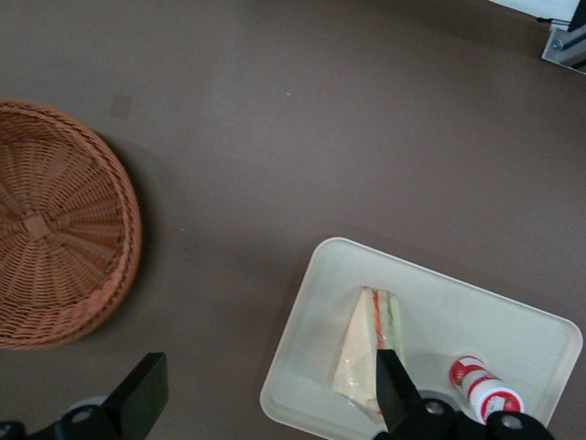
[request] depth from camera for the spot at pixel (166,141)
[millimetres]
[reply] 452
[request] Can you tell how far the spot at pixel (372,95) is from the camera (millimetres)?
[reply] 444
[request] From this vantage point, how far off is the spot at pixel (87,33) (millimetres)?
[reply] 440
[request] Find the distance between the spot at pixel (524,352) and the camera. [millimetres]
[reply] 465
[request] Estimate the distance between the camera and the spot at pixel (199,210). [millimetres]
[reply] 459
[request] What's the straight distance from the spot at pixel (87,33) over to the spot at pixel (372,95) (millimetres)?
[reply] 364
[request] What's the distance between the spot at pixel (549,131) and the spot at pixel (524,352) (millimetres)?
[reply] 287
